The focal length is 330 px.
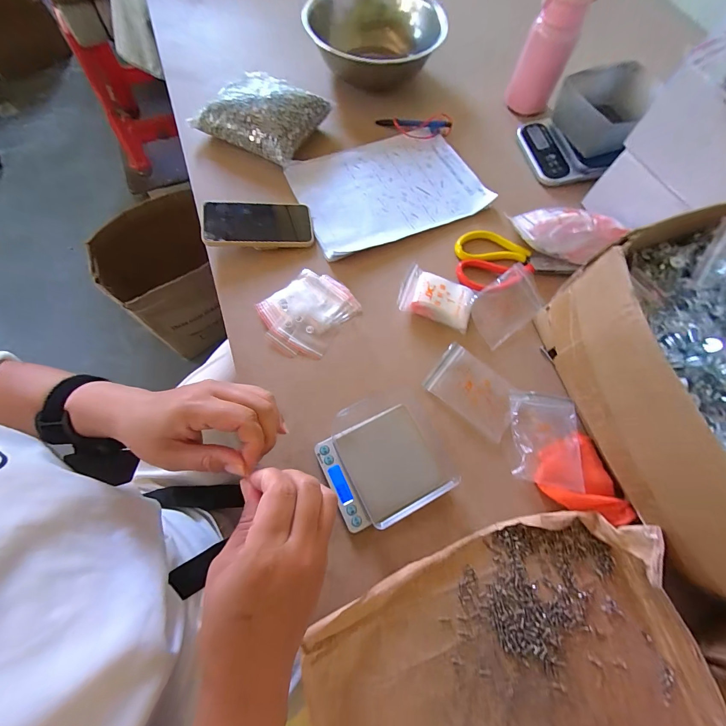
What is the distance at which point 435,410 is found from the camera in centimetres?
43.2

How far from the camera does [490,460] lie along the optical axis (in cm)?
40.9

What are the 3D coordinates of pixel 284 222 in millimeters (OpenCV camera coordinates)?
(-121, -216, 510)

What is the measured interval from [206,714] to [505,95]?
3.070 feet

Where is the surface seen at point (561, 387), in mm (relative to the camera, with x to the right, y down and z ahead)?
(266, 32, 447)

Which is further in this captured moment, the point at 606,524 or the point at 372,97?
the point at 372,97

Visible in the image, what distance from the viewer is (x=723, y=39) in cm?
36.1

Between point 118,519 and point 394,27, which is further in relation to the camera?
point 394,27

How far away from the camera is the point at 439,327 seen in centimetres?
46.1

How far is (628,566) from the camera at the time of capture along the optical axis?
1.233 feet

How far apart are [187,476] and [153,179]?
1.512 meters

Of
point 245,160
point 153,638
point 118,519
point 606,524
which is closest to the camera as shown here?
point 153,638

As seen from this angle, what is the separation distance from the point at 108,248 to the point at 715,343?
1.339 metres

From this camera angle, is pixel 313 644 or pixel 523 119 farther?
pixel 523 119

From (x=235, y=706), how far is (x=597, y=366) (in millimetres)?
410

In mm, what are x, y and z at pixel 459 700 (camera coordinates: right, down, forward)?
(95, 331, 325)

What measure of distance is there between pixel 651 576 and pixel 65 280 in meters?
1.764

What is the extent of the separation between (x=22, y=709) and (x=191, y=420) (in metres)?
0.152

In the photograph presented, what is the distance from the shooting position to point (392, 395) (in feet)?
1.435

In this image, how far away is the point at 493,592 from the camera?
361mm

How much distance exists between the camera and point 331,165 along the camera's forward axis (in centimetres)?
57.4

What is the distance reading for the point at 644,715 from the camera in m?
0.332

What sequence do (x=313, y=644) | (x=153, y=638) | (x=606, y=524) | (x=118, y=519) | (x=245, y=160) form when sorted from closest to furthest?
(x=153, y=638)
(x=118, y=519)
(x=313, y=644)
(x=606, y=524)
(x=245, y=160)
